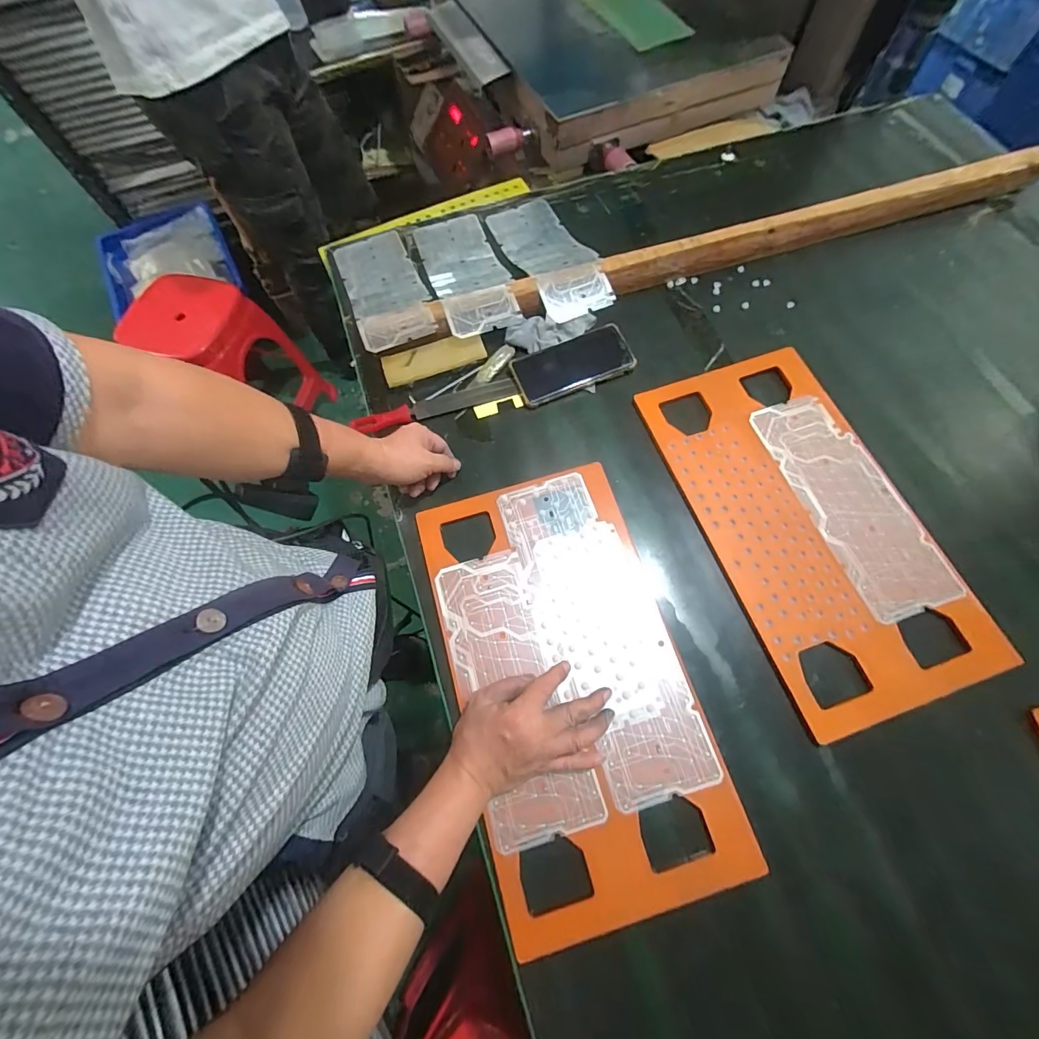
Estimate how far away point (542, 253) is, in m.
0.66
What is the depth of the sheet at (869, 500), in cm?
53.0
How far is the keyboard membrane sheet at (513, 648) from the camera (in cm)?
46.7
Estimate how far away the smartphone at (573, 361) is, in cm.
60.9
